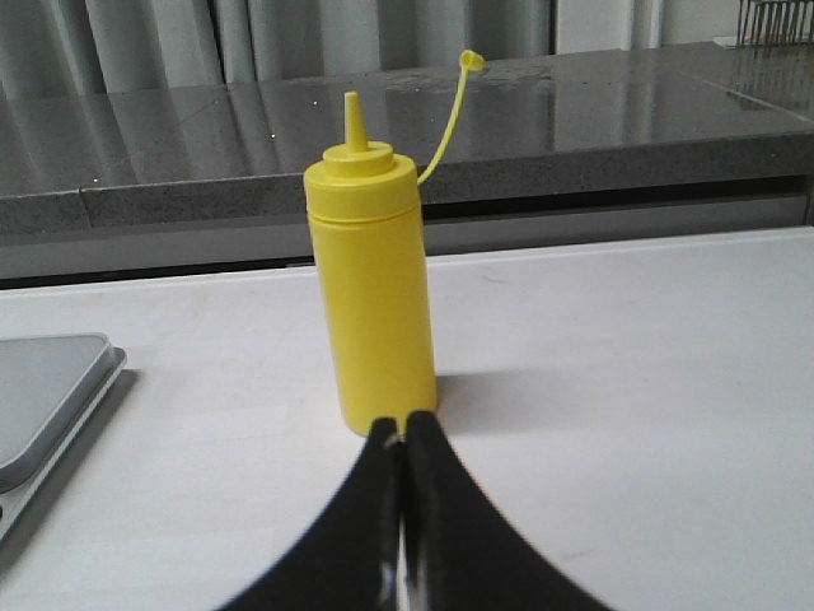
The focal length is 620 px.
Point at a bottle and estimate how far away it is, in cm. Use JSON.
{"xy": [365, 223], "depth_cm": 32.8}
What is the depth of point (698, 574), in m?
0.29
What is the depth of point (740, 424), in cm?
38.0
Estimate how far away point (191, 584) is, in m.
0.31
